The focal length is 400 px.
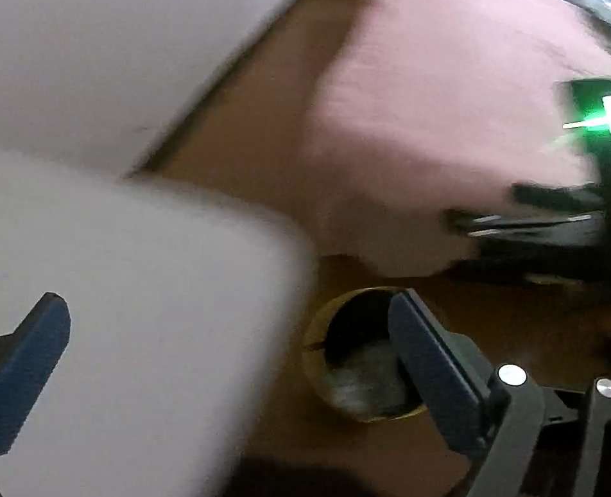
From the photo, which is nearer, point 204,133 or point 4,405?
point 4,405

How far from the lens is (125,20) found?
75.1cm

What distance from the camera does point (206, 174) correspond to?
1.16 metres

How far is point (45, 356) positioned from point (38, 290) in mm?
160

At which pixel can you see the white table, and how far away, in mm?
(45, 281), 210 mm

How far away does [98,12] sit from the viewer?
65.5 cm

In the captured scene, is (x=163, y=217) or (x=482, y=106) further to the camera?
(x=482, y=106)

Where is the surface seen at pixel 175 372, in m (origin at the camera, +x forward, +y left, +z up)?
(0.192, 0.064, -0.066)

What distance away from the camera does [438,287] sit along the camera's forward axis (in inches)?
38.86

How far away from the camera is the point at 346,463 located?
0.72 m

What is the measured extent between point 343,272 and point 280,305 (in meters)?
0.78

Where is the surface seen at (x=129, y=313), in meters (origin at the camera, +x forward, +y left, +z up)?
(0.207, 0.097, -0.039)

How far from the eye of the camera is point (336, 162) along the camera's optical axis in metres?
0.69

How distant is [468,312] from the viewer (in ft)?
3.12

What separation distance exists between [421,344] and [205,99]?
4.568 feet

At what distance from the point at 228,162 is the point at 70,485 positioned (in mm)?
1135

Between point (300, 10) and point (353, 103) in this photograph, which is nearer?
point (353, 103)

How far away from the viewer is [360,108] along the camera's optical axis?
2.332 ft
